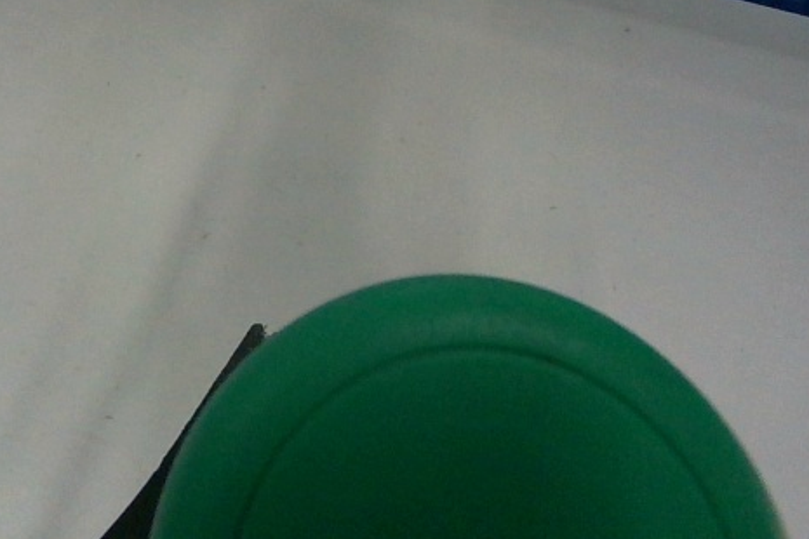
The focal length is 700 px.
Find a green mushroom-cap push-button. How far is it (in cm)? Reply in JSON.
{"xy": [474, 459], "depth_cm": 6.7}
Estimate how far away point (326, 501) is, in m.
0.07
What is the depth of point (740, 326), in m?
0.25
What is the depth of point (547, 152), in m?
0.29
